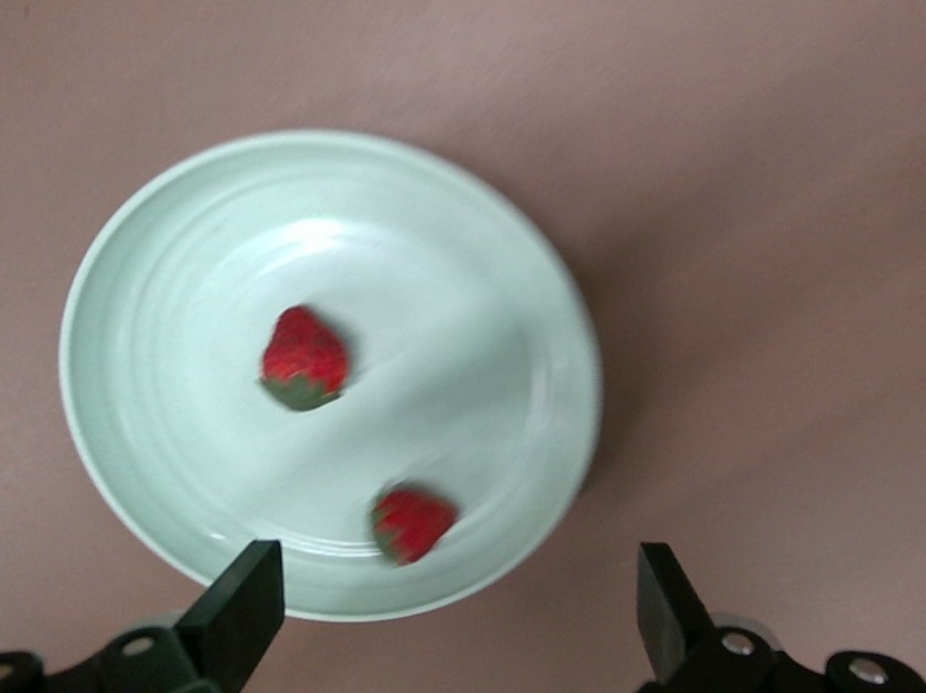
Centering the claw on the mint-green plate at 511,276 means moving it 0.6 in right and 3.0 in up.
Along where the gripper points, the separation between its tips and the mint-green plate at 511,276 is 2.6 in.
